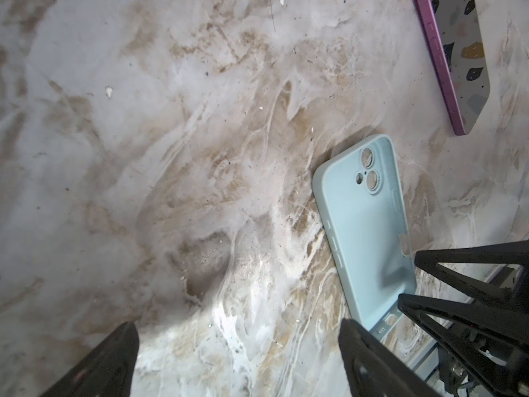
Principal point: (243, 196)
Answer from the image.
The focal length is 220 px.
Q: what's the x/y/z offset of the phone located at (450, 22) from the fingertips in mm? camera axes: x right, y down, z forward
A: (180, -199, 97)
